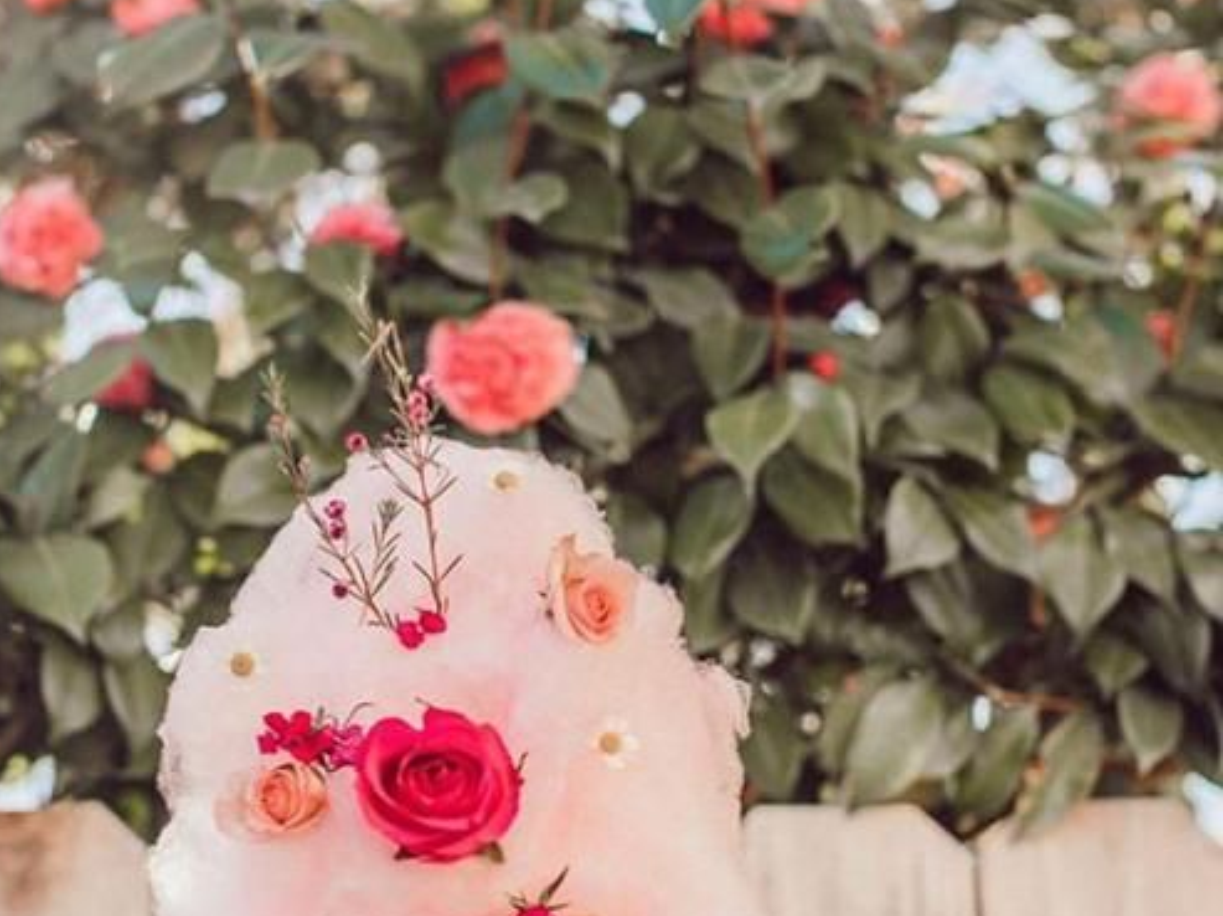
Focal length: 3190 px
> Give the true size of the pink wax flower sprig @ (408,485) along its longest axis.
1: 0.5ft
2: 0.8ft
3: 1.3ft
4: 2.1ft
1: 0.5ft
> Can you tell how far the pink wax flower sprig @ (408,485) is from the camera?
1: 9.0ft
2: 4.4ft
2: 4.4ft
